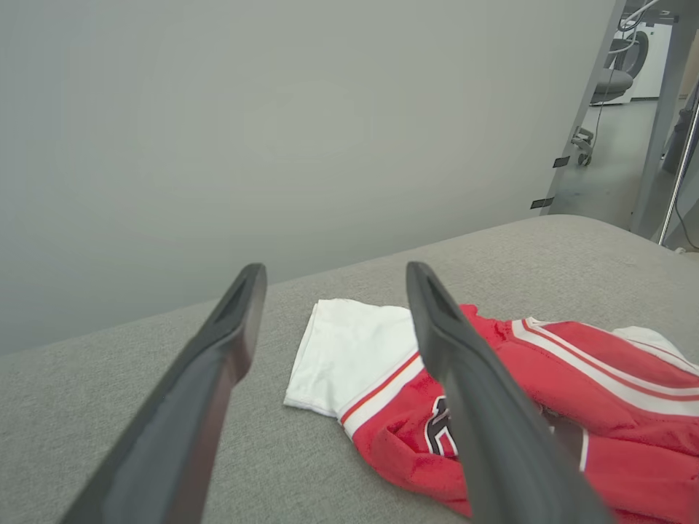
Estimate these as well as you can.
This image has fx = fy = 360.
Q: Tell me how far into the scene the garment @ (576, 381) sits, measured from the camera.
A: The depth is 9.2 inches.
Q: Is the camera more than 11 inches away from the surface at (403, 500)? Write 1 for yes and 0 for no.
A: 0
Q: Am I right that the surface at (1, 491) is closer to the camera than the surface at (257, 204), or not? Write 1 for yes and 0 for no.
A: 1
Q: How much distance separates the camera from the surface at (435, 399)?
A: 9.1 inches, roughly.
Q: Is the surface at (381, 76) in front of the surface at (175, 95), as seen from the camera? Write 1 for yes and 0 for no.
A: 0
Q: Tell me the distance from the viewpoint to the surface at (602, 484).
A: Depth: 7.8 inches.
